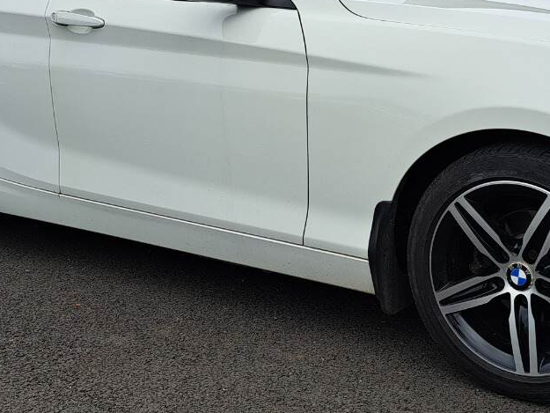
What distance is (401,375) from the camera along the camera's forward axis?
3054 mm

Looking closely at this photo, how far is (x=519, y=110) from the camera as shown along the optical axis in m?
2.57

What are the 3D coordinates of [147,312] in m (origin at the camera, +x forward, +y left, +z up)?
(3.68, 0.46, -0.39)

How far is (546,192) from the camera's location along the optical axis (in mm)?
2578

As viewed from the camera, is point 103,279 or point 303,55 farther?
point 103,279

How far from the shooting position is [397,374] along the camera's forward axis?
3061 millimetres

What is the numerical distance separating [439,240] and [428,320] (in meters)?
0.27

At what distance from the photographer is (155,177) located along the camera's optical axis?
3519 millimetres

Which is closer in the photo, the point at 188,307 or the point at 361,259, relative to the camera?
the point at 361,259

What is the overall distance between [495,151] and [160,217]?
1.36 meters

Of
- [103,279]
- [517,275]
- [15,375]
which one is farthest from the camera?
[103,279]

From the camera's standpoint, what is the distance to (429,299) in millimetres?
2904

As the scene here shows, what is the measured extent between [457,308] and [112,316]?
4.57ft

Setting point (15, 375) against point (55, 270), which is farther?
point (55, 270)

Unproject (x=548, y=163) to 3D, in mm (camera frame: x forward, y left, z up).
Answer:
(2556, -742, 115)

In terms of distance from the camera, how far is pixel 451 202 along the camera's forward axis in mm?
2756

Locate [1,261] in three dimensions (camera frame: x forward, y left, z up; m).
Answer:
(4.35, 1.16, -0.23)

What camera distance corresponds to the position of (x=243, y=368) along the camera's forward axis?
3159mm

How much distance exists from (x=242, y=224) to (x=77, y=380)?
0.70 metres

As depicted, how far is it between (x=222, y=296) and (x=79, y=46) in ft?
3.56

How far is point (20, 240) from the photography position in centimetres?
466

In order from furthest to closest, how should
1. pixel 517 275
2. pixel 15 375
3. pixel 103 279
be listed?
pixel 103 279, pixel 15 375, pixel 517 275

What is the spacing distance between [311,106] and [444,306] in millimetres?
742
